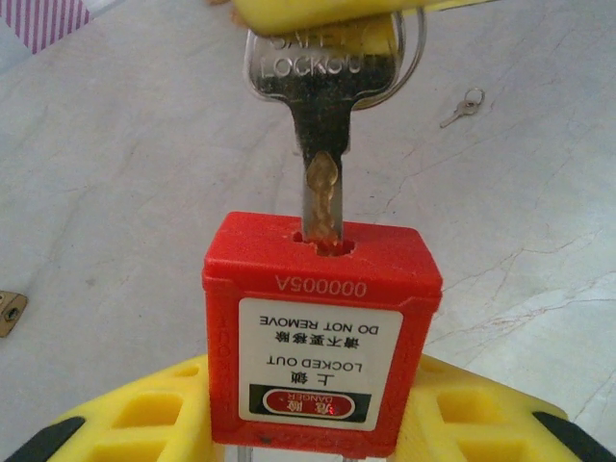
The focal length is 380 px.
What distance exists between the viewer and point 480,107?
286 mm

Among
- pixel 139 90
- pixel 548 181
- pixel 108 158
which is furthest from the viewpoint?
pixel 139 90

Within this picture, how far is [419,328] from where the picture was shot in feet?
0.201

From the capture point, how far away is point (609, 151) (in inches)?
9.72

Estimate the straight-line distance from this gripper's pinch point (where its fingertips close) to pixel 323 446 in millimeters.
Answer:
20

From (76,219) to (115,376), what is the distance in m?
0.140

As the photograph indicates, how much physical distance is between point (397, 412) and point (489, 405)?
1.6 cm

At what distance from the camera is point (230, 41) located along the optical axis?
0.393m

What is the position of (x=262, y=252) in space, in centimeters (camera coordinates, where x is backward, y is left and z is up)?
(-6.1, 0.6, -0.3)

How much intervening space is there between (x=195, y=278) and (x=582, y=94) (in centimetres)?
30.8

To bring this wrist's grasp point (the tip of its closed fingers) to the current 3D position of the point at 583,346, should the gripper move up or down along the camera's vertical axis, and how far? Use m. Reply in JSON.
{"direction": "down", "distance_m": 0.024}

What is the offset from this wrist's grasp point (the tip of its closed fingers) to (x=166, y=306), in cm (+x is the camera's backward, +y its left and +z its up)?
(-15.5, 9.0, -1.4)

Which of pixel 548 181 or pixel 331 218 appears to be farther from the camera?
pixel 548 181

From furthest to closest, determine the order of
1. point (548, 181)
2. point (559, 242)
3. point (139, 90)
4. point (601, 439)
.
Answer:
point (139, 90) → point (548, 181) → point (559, 242) → point (601, 439)

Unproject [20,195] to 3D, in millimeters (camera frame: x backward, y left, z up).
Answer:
(-329, 248, 32)

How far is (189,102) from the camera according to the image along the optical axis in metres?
0.353

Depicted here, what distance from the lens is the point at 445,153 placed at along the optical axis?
270 millimetres

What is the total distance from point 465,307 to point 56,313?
26.8 centimetres

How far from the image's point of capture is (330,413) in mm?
70

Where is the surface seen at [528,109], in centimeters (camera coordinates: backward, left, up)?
(-27.6, -16.7, 9.1)

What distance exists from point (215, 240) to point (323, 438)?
0.044 metres

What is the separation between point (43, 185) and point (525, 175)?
1.266 ft

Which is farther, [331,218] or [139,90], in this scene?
[139,90]

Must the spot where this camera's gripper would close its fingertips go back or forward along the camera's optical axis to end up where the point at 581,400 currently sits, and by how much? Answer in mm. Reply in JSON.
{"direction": "forward", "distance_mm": 88}

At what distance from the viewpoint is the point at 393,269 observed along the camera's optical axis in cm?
6.0

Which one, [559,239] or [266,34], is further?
[559,239]

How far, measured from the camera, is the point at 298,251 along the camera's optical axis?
62mm
